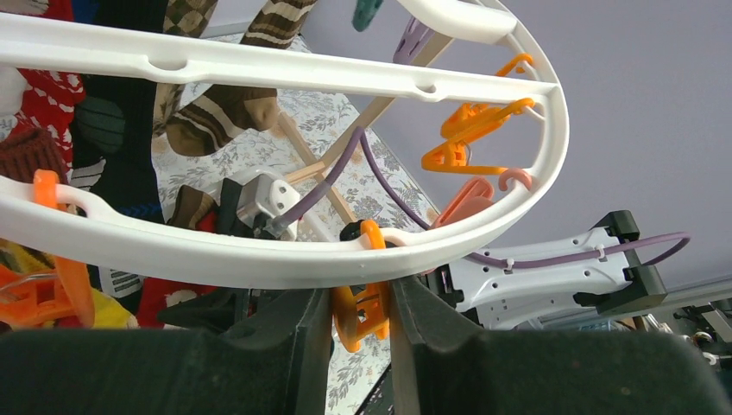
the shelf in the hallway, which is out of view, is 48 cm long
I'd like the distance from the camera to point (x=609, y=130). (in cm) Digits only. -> 70
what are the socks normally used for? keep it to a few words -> keeping feet warm
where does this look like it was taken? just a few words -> indoors, by a sock drying rack
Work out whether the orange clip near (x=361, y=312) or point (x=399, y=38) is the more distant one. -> point (x=399, y=38)
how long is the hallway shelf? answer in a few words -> 48 cm long
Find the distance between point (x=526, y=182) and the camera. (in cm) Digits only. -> 16
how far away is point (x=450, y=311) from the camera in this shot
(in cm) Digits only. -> 9
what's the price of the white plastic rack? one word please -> unknown
